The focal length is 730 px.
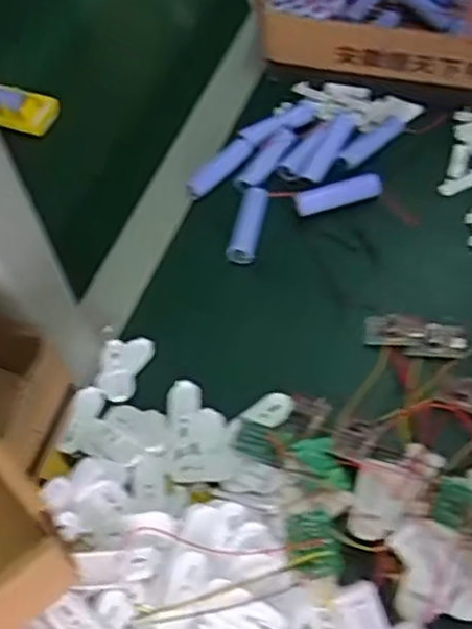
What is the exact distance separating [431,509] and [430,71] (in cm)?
37.1

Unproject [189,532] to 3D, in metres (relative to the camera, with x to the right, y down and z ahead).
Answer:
(-0.027, 0.125, 0.415)

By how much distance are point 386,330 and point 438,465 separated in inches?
3.96

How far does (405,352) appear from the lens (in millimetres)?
508

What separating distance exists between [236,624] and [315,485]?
0.098 metres

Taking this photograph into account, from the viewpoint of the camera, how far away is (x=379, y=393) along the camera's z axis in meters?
0.491

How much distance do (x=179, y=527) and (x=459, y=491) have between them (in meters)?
0.164

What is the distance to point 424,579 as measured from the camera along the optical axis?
407 mm

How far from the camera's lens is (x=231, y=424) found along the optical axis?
0.476 meters

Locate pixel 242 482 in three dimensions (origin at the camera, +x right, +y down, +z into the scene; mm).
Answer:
(4, 104, 450)

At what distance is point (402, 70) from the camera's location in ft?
2.065

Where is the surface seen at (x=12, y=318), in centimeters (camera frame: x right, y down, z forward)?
(-13.2, 0.3, 42.4)

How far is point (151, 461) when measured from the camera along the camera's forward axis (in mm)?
459

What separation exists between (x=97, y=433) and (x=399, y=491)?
0.192 metres

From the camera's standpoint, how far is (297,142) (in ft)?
2.010

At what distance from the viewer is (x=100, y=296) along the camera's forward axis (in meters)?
0.747

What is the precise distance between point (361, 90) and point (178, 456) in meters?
0.375

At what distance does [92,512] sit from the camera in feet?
1.429
